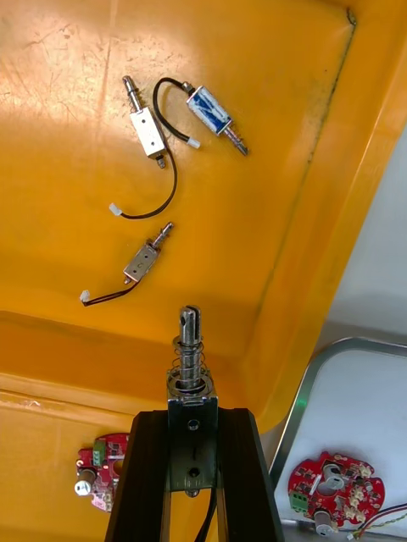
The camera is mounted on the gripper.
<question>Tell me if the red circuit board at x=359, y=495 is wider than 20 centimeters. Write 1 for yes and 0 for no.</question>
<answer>0</answer>
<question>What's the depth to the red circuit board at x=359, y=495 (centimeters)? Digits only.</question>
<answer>32.0</answer>
